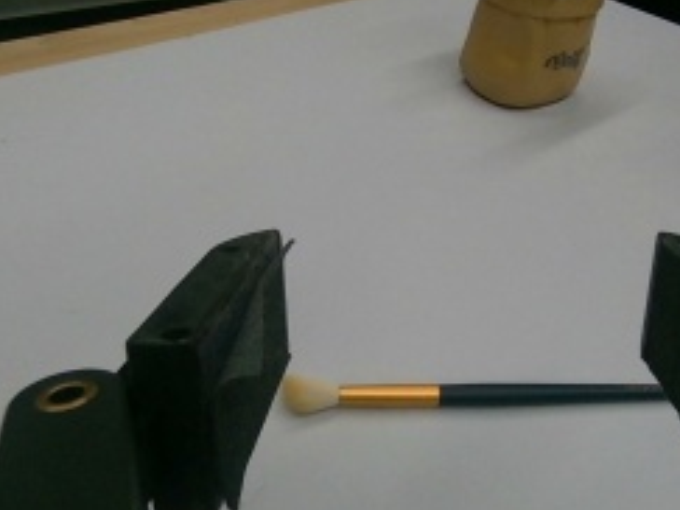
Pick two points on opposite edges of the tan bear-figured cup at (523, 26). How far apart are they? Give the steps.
Actual size: about 7.7 cm
Opposite edges: (473, 12), (589, 45)
Size in pixels = sqrt((589 - 473)^2 + (45 - 12)^2) = 121 px
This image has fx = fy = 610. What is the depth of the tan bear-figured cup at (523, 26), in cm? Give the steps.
Depth = focal length * actual size / size in pixels = 610 * 7.7 / 121 = 38.8 cm
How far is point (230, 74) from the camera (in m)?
0.40
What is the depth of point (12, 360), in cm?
21.6
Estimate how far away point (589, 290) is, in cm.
27.6
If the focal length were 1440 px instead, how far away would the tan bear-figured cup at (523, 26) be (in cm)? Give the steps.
Depth = focal length * actual size / size in pixels = 1440 * 7.7 / 121 = 91.6 cm
